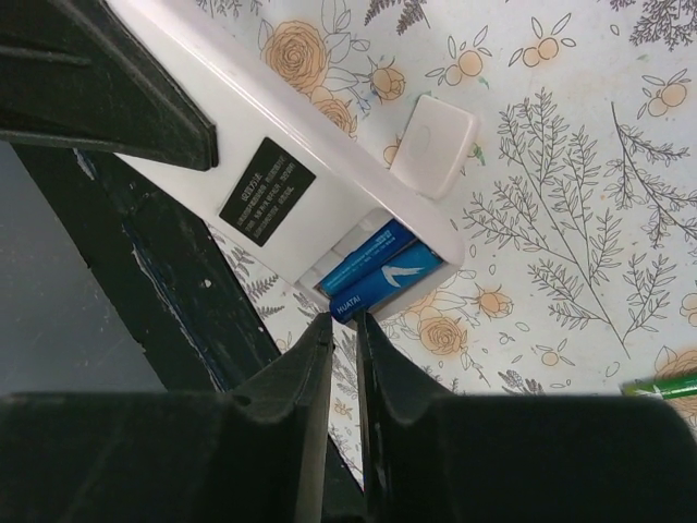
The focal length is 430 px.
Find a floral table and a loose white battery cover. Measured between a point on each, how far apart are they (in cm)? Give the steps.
Floral table: at (566, 163), depth ≈ 21.9 cm
Loose white battery cover: at (433, 145), depth ≈ 23.2 cm
Difference in the image plane ≈ 6.7 cm
Depth difference = 23.2 - 21.9 = 1.3 cm
Distance = √(difference in the image plane² + depth difference²) = √(6.7² + 1.3²) = 6.8 cm
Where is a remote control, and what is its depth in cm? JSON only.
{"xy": [315, 141], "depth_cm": 11.1}
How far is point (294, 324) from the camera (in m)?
0.300
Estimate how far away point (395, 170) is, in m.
0.242
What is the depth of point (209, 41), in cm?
10.3
